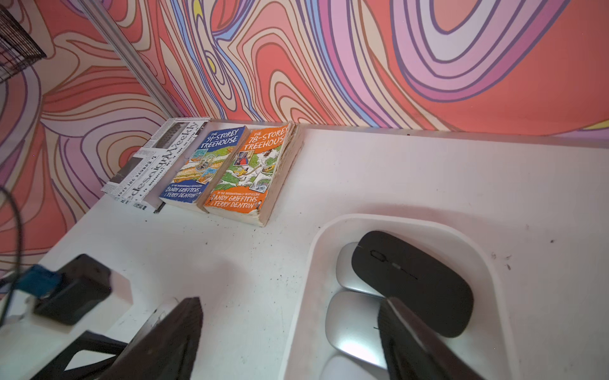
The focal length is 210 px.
Prompt: how far away is point [200, 138] from the camera in this shot
Response: 52.8 cm.

Prompt: how far away is point [376, 100] from the camera in this shot
Response: 40.1 cm.

Prompt: how far away is point [522, 128] from the camera in this shot
Response: 32.9 cm.

Prompt: how far away is point [448, 323] from the camera in this shot
Response: 19.1 cm.

Prompt: how far away is point [92, 20] from the camera in this shot
Response: 54.0 cm.

